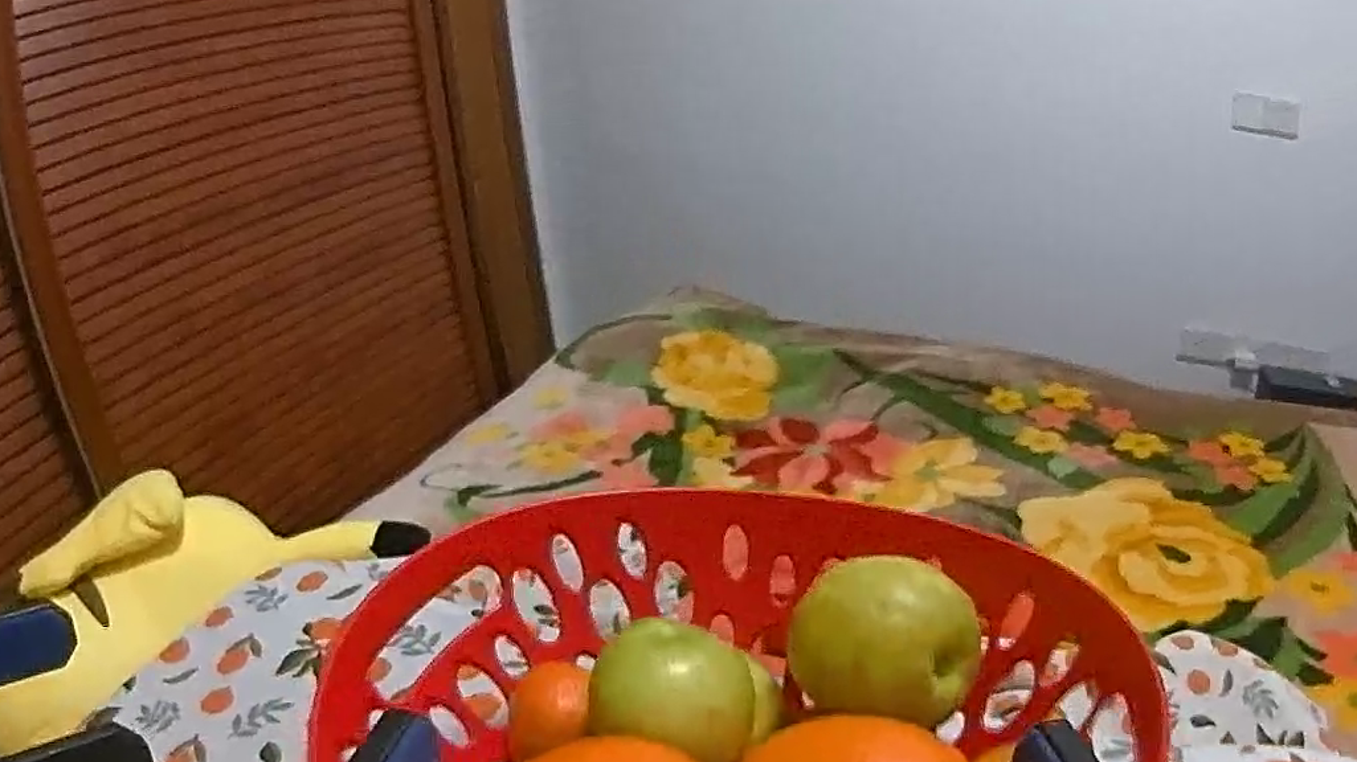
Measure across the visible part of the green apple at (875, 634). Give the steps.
Actual span ≈ 6.3 cm
Endpoints: (791, 621), (980, 652)
Span in pixels = √((980 - 791)² + (652 - 621)²) = 192 px
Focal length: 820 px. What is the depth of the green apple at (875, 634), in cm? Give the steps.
Depth = focal length × actual span / span in pixels = 820 × 6.3 / 192 = 26.9 cm
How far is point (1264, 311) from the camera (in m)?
1.69
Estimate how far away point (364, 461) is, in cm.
111.3
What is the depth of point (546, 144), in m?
2.20
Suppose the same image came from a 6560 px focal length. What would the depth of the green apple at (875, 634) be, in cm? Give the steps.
Depth = focal length × actual span / span in pixels = 6560 × 6.3 / 192 = 215.2 cm
